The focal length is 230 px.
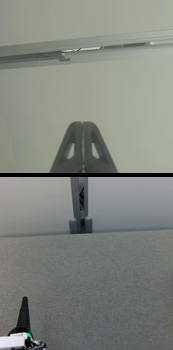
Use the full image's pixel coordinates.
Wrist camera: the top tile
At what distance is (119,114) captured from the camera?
79.3 cm

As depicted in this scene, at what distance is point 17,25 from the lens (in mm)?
664

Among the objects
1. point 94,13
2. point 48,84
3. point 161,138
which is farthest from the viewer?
point 161,138

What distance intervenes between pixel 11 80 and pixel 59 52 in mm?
179

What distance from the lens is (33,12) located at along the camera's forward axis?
2.143 ft

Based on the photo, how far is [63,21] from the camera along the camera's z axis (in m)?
0.667

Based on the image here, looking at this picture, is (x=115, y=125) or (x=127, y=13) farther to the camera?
(x=115, y=125)

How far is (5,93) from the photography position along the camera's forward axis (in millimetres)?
741

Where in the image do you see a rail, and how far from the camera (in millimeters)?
[161, 43], 718 millimeters

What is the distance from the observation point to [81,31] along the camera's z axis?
0.682 metres

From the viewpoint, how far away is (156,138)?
0.837 meters

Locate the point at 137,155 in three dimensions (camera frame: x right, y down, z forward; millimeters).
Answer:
(196, 264, 860)

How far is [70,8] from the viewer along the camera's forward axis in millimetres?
656

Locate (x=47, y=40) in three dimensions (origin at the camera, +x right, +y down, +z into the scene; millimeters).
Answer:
(-112, -132, 685)

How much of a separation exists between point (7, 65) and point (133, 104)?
1.398ft

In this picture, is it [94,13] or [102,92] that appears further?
[102,92]

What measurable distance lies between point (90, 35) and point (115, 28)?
0.075 metres

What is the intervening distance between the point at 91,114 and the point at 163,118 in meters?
0.261
